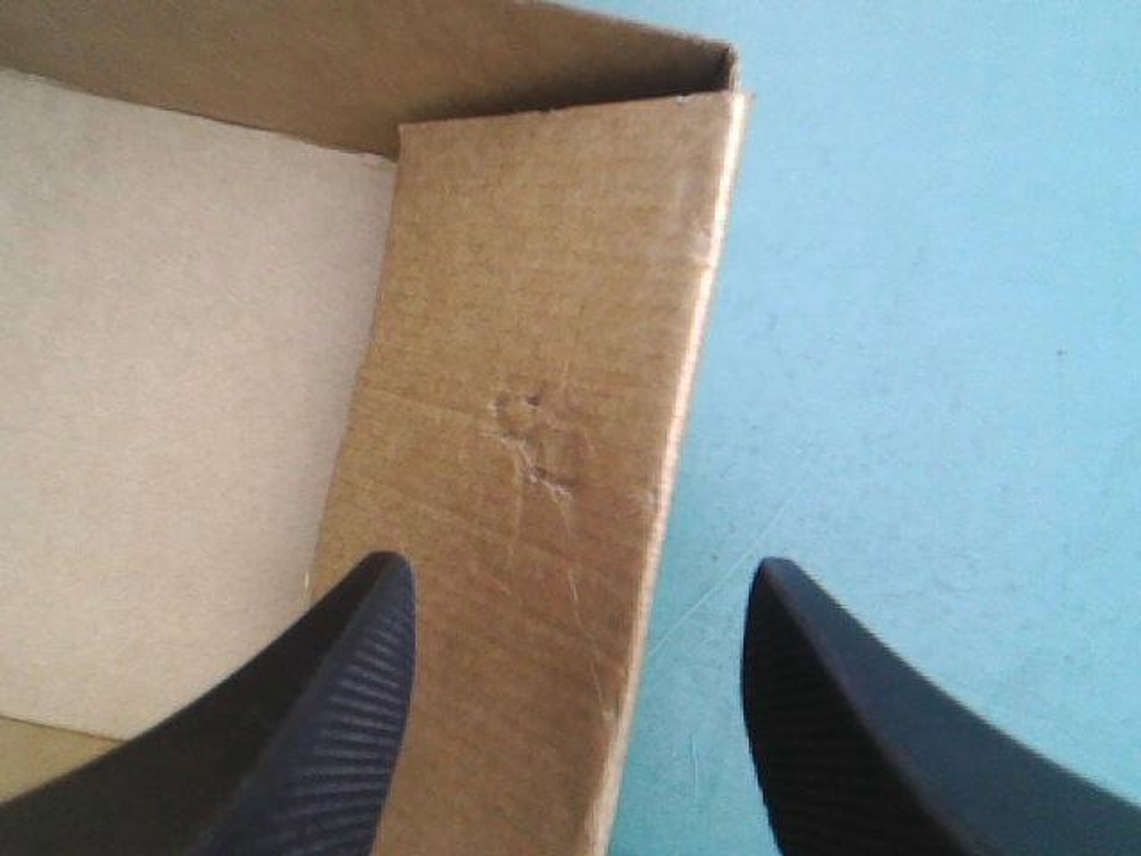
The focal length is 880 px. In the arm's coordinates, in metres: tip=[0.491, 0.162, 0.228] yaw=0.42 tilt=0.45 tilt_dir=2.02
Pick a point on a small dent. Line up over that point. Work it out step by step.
Small dent: at (537, 439)
Spot straight below the gripper: (576, 577)
Offset right in the image ≈ -0.009 m
Offset up in the image ≈ 0.026 m
Image right, in the arm's axes = (cos(yaw), sin(yaw)) = (cos(0.42), sin(0.42)) = (0.913, 0.408)
Image up, in the arm's axes = (-sin(yaw), cos(yaw)) = (-0.408, 0.913)
Move = offset right · image right + offset up · image up = -0.009 · (0.913, 0.408) + 0.026 · (-0.408, 0.913) = (-0.019, 0.020) m
New position = tip + move = (0.491, 0.162) + (-0.019, 0.020) = (0.472, 0.182) m
Distance to move = √((-0.019)² + 0.020²) = 0.028 m
Lined up before moving (within 0.02 m)? 0.028 ≥ 0.02, so no
